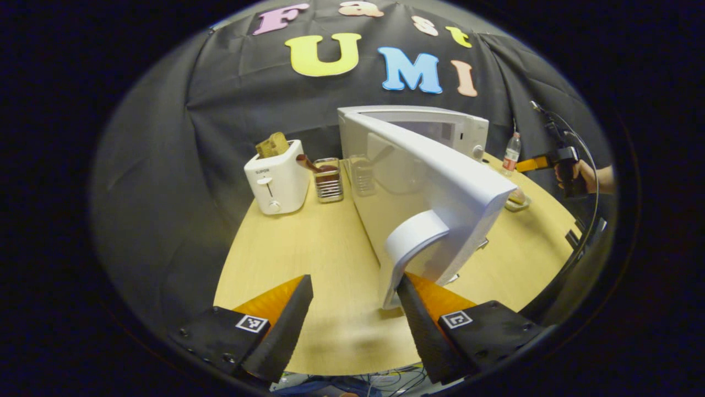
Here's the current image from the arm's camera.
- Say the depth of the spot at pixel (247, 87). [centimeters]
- about 45.9 cm
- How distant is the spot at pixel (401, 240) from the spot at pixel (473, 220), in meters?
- about 0.046 m
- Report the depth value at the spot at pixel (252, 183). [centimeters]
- about 37.0 cm
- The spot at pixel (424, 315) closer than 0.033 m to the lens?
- no
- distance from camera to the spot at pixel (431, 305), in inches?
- about 3.3 in
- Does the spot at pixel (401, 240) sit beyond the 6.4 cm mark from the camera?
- yes
